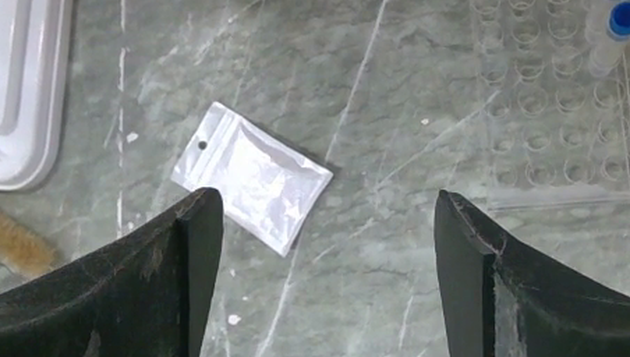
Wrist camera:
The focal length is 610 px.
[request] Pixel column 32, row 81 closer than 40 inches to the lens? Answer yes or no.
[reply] Yes
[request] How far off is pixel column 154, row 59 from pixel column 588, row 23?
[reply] ~11.1 inches
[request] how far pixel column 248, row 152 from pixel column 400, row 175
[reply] ~3.9 inches
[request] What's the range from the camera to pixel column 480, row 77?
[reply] ~13.6 inches
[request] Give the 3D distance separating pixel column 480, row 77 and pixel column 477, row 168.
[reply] ~2.1 inches
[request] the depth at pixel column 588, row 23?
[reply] ~12.5 inches
